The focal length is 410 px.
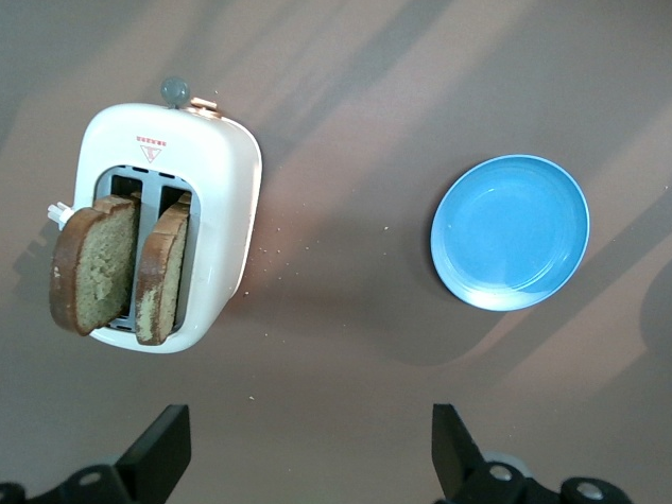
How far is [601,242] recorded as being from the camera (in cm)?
54.0

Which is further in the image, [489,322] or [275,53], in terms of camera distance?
[489,322]

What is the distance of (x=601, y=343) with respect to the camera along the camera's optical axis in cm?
57.9

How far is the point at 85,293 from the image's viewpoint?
0.309 m

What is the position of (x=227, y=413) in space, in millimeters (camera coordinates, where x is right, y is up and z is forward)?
(-155, -231, 585)

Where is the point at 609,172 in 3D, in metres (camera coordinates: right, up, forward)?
(0.347, 0.101, 0.516)

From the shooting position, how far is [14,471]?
598 mm

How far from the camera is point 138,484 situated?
0.370 ft

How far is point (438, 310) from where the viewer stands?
556 mm

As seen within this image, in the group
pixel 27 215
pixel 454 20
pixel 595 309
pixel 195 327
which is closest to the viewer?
pixel 195 327

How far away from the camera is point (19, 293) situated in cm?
52.9

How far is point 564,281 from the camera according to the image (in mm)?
523

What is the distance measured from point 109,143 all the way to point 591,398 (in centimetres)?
69.5

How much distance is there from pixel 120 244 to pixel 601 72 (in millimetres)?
556

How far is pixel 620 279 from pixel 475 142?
0.284 m

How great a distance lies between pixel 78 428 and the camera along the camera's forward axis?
0.583 m

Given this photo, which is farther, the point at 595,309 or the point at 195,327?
the point at 595,309

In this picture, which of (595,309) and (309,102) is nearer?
(309,102)

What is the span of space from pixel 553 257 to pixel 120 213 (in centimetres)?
50.3

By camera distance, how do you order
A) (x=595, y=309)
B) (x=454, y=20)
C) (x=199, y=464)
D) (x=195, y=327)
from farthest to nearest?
(x=199, y=464) → (x=595, y=309) → (x=454, y=20) → (x=195, y=327)

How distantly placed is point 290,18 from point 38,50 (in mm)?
282

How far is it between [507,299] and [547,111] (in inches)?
9.42

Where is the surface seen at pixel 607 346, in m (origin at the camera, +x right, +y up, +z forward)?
(0.390, -0.136, 0.581)
